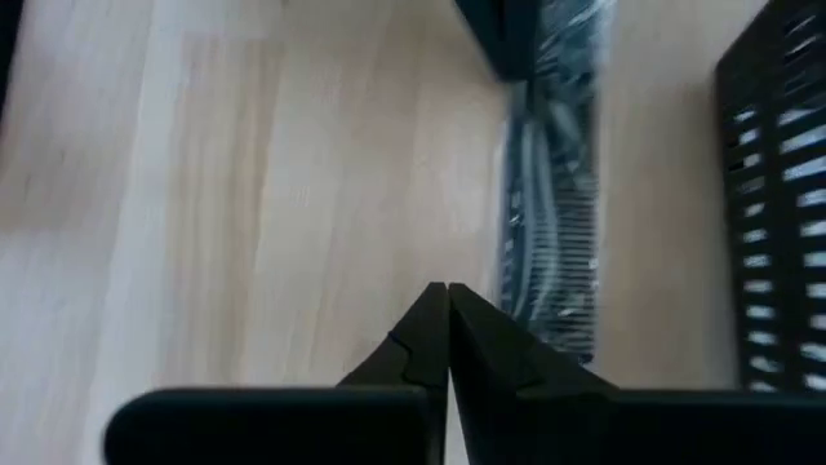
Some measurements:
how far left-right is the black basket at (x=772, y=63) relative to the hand right by 8.5 centimetres
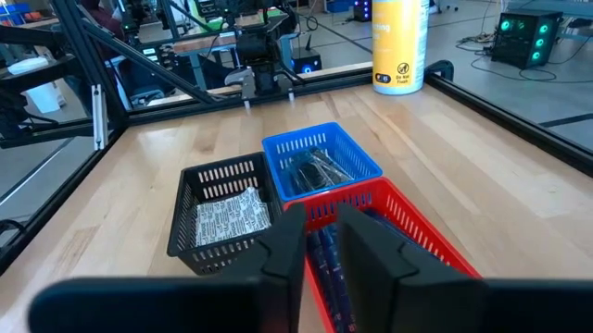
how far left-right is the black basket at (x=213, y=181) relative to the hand left by 12.1 centimetres
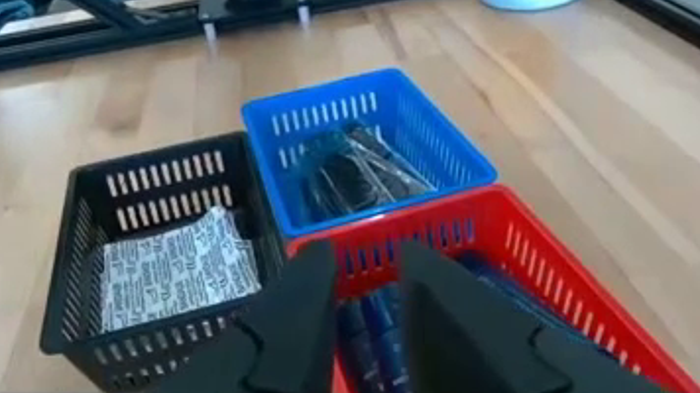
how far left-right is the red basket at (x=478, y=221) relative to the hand right by 7.3 centimetres
